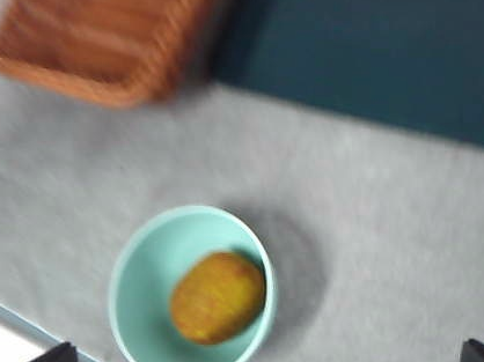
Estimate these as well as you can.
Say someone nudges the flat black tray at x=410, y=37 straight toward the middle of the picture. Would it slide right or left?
left
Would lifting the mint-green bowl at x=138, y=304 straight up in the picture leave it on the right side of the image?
no
